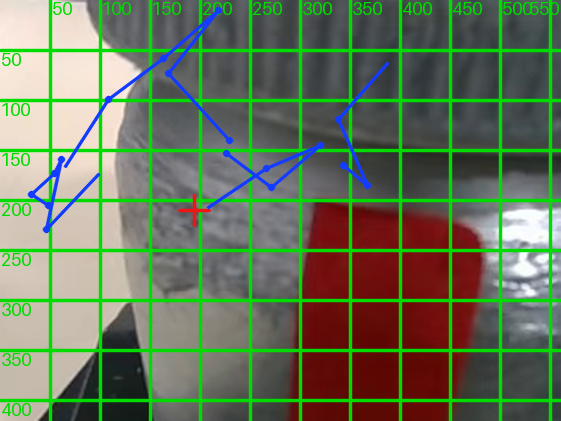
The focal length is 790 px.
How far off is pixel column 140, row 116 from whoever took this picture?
60 mm

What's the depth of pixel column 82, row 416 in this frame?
67 mm

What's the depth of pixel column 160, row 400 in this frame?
61 mm

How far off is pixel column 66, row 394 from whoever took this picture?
70 mm

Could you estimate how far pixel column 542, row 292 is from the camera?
51 mm

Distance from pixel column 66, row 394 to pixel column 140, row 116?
27 mm

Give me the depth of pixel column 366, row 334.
52 mm

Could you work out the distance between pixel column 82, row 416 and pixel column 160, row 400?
10 mm

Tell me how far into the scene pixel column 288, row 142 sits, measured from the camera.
52 mm

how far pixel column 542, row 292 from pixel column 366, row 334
12 mm

